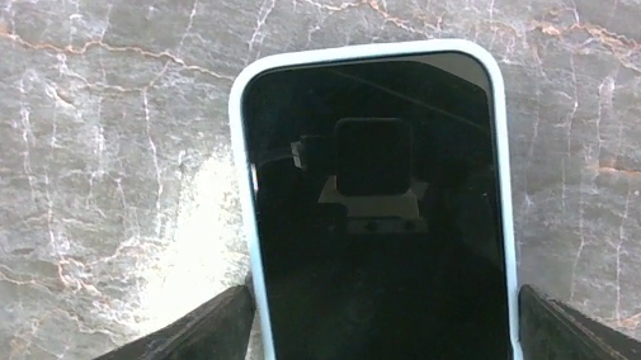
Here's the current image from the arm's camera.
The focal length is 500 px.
[request] To get my fingers lined up with the phone located at x=371, y=148, which way and how far do I move sideways? In cm, please. Reply in plain English.
[reply] The TCP must translate sideways to align with the phone located at x=371, y=148, by 0.3 centimeters to the left.
[request] would 7 centimeters of forward travel leave the gripper short of the phone located at x=371, y=148
[reply] no
